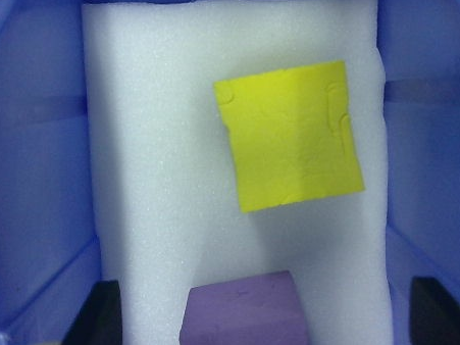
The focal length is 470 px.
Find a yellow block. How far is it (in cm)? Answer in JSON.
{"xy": [290, 136], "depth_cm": 21.4}
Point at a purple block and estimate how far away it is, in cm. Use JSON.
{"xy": [249, 318], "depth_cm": 22.7}
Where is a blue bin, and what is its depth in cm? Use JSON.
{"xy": [8, 182], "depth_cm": 18.9}
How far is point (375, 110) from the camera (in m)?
0.27
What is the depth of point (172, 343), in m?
0.28
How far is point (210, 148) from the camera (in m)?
0.28
